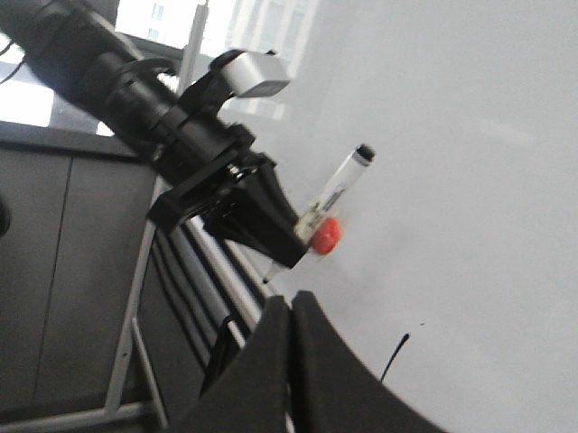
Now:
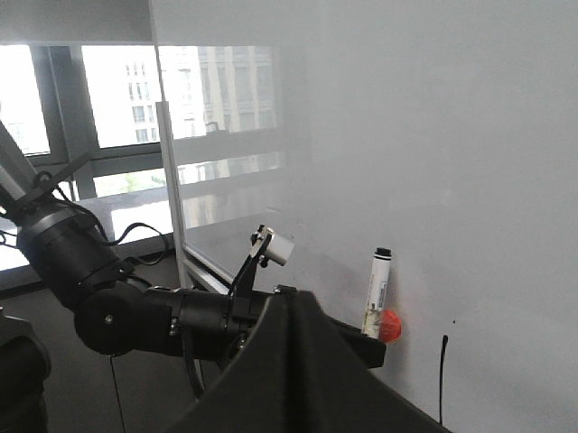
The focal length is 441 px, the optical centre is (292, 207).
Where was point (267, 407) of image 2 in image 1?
on the gripper
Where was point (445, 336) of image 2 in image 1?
[407, 334]
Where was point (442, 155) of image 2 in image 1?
[480, 165]
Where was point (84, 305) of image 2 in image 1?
moved
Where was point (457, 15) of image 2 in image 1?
[555, 33]
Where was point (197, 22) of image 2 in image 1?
out of view
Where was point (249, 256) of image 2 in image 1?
moved
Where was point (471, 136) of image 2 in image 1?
[519, 157]
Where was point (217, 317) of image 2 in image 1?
moved
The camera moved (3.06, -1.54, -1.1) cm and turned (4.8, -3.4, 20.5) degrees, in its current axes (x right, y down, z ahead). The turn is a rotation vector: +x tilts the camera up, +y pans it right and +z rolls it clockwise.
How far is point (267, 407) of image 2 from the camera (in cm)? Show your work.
In image 1: it moves with the camera, so can't triangulate
Depth ≈ 6.6 cm
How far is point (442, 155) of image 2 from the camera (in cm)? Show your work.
In image 1: (480, 165)
Lens distortion: small
Without the rotation = (480, 165) rotated by (-4.8, 3.4, -20.5) degrees = (488, 132)
Parallax in x = 488 - 442 = 46 px
Pixels from centre = 488 - 292 = 196 px
Depth = (focal length × move right - pixels from centre × move ahead) / parallax = (441 × 3.06 - 196 × (-1.1)) / 46 = (1349.46 - (-215.6)) / 46 = 1565.06 / 46 = 34.0 cm
